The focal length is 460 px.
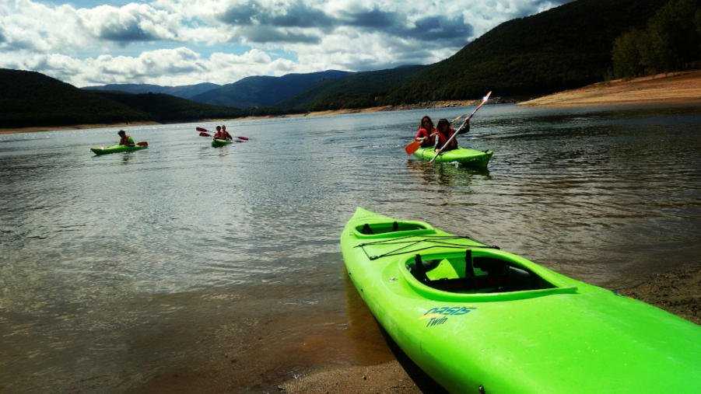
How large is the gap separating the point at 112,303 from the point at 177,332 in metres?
1.47

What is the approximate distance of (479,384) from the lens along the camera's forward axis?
9.27ft

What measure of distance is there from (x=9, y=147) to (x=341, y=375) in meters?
61.0

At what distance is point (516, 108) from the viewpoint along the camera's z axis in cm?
7238

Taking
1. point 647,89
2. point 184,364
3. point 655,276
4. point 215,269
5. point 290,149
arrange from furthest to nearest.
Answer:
point 647,89
point 290,149
point 215,269
point 655,276
point 184,364

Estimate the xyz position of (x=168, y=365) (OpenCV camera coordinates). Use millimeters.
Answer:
(-1717, 1592, 4309)

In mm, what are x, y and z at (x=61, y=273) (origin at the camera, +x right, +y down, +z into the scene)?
(-4467, 1177, 7051)

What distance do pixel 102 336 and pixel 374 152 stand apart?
18.8 meters

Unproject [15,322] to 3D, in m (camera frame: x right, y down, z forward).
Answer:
(-3.95, 1.49, 5.39)

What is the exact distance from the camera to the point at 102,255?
788cm

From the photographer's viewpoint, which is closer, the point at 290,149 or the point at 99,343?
the point at 99,343

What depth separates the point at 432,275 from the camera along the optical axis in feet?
16.2

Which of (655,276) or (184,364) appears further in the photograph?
(655,276)

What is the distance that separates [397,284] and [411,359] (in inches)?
30.7

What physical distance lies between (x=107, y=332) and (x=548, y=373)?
15.0ft

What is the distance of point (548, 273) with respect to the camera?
153 inches

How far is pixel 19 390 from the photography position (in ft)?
13.2

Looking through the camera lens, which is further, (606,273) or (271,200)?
(271,200)

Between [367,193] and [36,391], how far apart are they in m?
8.89

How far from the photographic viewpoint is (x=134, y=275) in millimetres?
6832

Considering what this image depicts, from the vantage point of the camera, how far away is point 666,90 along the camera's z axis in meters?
42.8

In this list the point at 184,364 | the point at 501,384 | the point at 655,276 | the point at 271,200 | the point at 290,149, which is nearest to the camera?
the point at 501,384

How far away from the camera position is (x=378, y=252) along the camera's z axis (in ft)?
17.5
